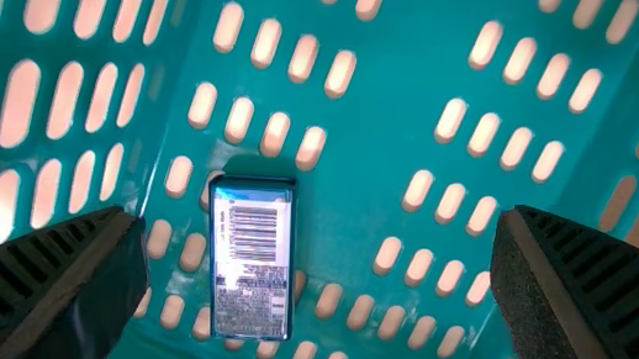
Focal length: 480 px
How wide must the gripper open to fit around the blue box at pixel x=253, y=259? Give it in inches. Something like 1.5 in.
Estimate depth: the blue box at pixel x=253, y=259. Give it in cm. Its depth is about 21.9 cm.
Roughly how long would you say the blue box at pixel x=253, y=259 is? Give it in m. I'd guess 0.077 m.
